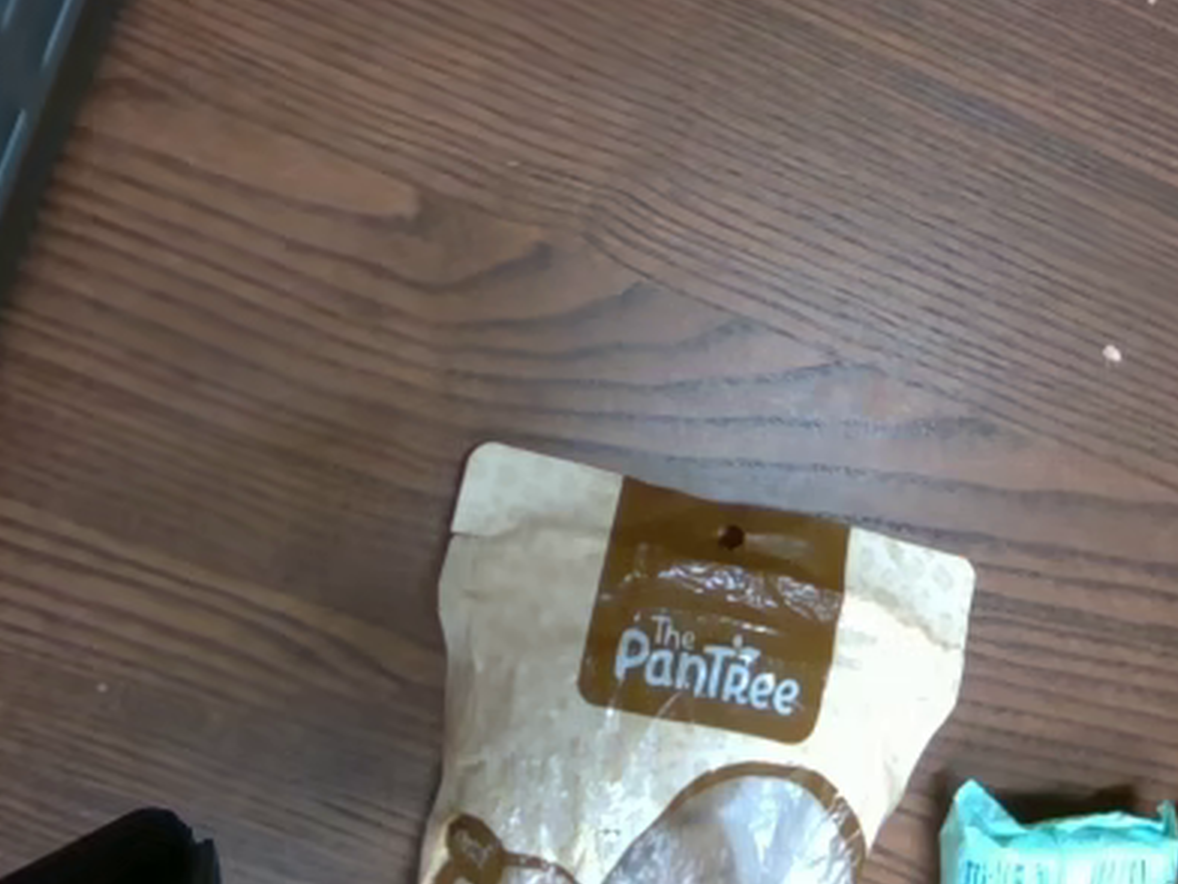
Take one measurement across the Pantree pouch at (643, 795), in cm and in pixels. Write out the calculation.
Actual size ≈ 12.6 cm
Endpoints: (447, 758), (869, 839)
Size in pixels = √((869 - 447)² + (839 - 758)²) = 430 px
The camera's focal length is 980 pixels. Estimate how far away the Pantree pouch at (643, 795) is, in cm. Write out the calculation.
Distance = focal length · actual size / size in pixels = 980 · 12.6 / 430 = 28.7 cm
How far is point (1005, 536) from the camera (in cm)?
31.0
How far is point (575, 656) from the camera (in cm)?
26.5
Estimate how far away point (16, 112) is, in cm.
23.1
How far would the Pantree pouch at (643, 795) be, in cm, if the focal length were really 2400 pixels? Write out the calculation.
Distance = focal length · actual size / size in pixels = 2400 · 12.6 / 430 = 70.3 cm
